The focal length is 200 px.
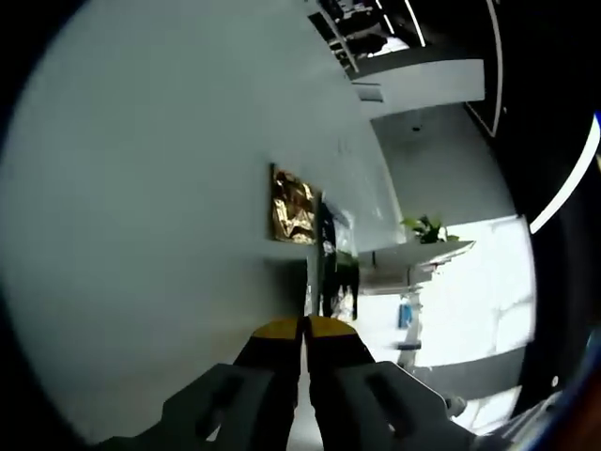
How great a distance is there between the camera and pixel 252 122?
0.144 metres

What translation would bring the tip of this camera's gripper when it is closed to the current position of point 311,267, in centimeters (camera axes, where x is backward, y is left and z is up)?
(-6.2, -0.9, 1.1)

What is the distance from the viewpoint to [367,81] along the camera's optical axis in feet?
6.459

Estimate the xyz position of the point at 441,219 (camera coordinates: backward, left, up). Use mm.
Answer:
(-2225, -1855, 82)

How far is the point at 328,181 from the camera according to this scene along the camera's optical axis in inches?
10.00

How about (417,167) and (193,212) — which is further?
(417,167)

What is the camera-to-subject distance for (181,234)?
8.8cm

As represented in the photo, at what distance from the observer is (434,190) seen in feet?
7.760

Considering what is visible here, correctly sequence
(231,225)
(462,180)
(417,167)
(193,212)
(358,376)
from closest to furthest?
(358,376) → (193,212) → (231,225) → (462,180) → (417,167)

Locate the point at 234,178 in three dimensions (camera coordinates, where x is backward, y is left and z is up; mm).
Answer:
(-124, 46, 31)

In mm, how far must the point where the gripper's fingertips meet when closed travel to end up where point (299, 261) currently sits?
53

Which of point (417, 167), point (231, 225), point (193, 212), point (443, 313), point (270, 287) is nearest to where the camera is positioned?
point (193, 212)

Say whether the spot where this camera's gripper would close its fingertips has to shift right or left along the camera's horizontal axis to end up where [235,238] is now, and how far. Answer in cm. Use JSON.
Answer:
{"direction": "left", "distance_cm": 4.0}

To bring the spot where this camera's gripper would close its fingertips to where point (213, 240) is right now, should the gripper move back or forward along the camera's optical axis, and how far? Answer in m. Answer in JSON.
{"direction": "back", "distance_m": 0.020}

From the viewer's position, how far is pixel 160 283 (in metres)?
0.073

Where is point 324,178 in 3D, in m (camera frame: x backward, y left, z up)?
(-0.247, -0.026, 0.060)

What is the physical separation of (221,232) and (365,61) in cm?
310.6

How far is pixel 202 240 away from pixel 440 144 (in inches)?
136.83

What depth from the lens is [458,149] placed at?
2.246m

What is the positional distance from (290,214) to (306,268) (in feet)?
0.170

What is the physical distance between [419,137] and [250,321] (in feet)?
11.555

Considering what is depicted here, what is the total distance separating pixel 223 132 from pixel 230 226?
6.5cm

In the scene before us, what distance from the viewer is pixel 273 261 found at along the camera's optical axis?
145mm

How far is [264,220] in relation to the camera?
0.143m

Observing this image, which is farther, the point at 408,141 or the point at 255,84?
the point at 408,141

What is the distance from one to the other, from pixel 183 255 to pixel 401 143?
3456 mm

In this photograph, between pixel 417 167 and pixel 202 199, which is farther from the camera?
pixel 417 167
